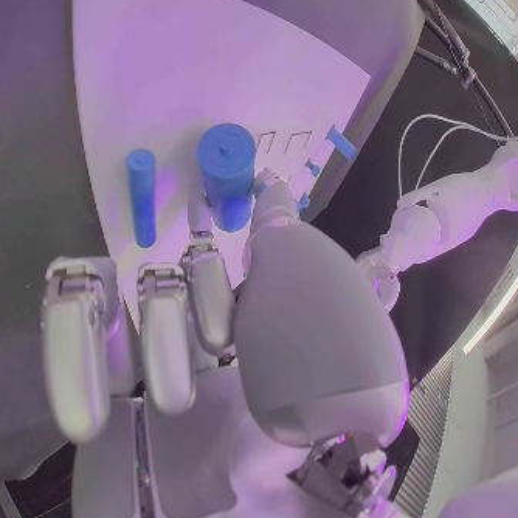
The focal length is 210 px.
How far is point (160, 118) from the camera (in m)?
0.091
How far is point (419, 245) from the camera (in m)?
0.303
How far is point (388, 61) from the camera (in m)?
0.292
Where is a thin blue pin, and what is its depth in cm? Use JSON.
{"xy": [141, 194], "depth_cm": 9.4}
